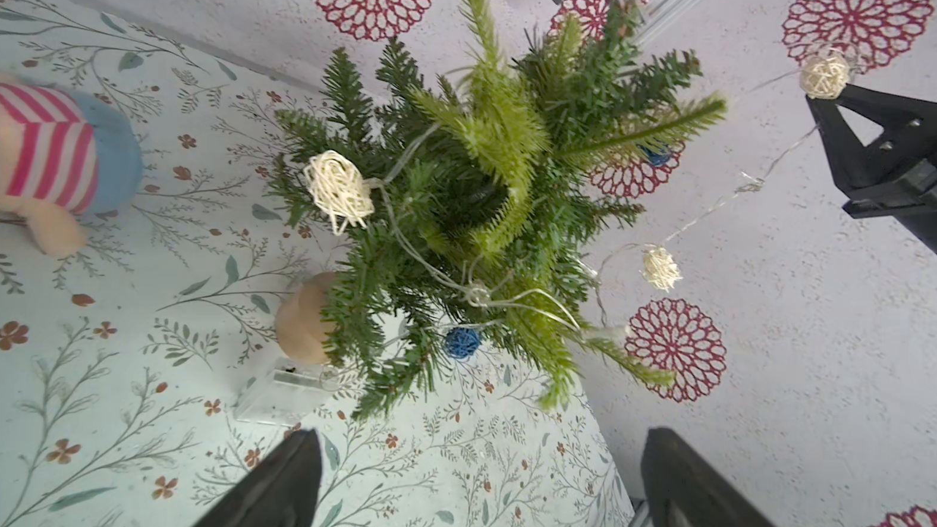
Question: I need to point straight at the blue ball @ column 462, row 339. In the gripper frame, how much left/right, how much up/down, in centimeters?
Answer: Shift 2.3 cm to the left and 12.9 cm down.

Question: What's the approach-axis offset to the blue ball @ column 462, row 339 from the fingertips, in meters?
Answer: 0.178 m from the fingertips.

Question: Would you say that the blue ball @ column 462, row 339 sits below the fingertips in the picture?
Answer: No.

